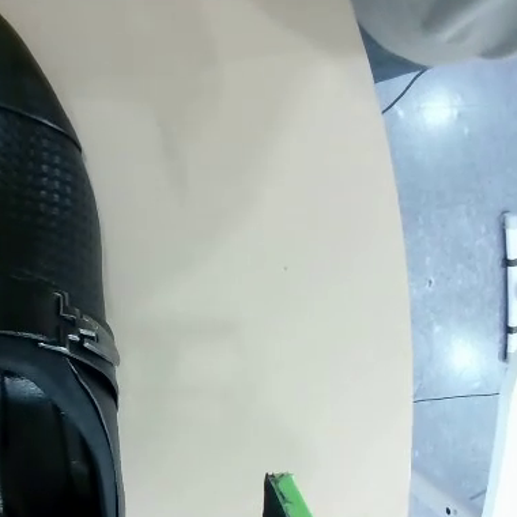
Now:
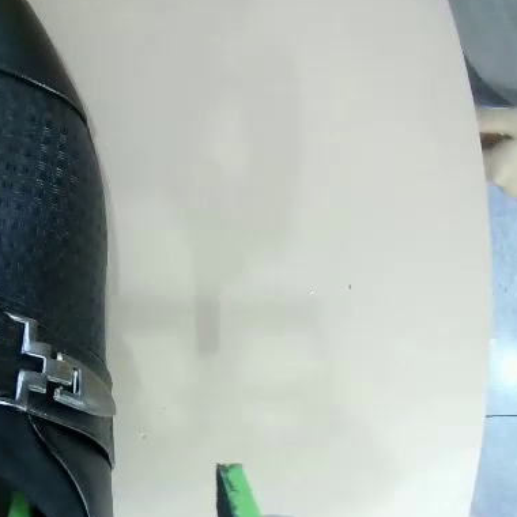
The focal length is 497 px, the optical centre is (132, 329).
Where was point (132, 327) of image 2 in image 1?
[118, 308]
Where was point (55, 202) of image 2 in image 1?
[67, 210]
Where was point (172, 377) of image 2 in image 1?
[150, 346]
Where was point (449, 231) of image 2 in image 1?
[364, 220]
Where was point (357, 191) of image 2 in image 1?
[286, 193]
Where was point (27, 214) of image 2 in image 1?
[50, 220]
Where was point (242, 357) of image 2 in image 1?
[205, 327]
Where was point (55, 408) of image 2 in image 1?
[84, 353]
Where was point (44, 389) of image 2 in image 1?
[78, 338]
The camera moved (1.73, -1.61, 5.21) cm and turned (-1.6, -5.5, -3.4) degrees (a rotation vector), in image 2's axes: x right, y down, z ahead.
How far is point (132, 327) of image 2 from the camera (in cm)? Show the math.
Same point in image 1: (118, 308)
Lens distortion: small
With the camera's turn undone = (118, 308) rotated by (1.6, 5.5, 3.4) degrees = (167, 295)
Parallax in x = 167 - 132 = 35 px
Pixels from centre = 167 - 132 = 35 px
Depth = (focal length * move right - pixels from centre * move ahead) / parallax = (497 * 1.73 - 35 * 5.21) / 35 = (859.81 - 182.35) / 35 = 677.46 / 35 = 19.4 cm
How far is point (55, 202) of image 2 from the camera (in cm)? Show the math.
Same point in image 1: (67, 210)
Lens distortion: small
With the camera's turn undone = (67, 210) rotated by (1.6, 5.5, 3.4) degrees = (122, 194)
Parallax in x = 122 - 55 = 67 px
Pixels from centre = 122 - 132 = -10 px
Depth = (focal length * move right - pixels from centre * move ahead) / parallax = (497 * 1.73 - (-10) * 5.21) / 67 = (859.81 - (-52.1)) / 67 = 911.91 / 67 = 13.6 cm
